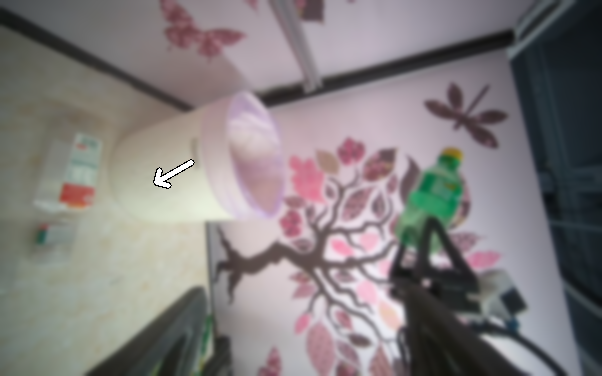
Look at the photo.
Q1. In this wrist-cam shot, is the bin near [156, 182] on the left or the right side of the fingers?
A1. left

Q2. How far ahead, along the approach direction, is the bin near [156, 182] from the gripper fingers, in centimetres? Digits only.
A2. 29.6

